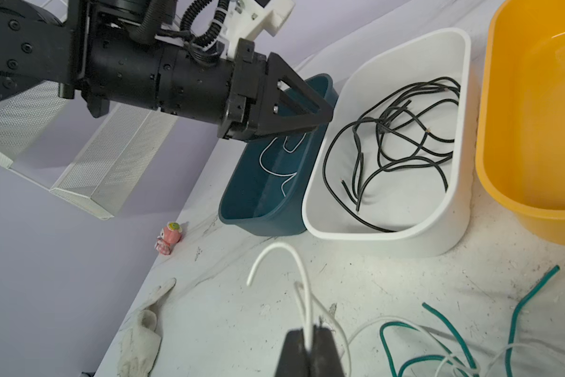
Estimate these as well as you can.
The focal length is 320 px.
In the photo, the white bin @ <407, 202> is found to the right of the gripper.
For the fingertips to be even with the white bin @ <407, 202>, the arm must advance 0.22 meters.
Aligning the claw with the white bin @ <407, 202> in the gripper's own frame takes 0.11 meters right and 0.10 meters down.
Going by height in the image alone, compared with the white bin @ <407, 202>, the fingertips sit lower.
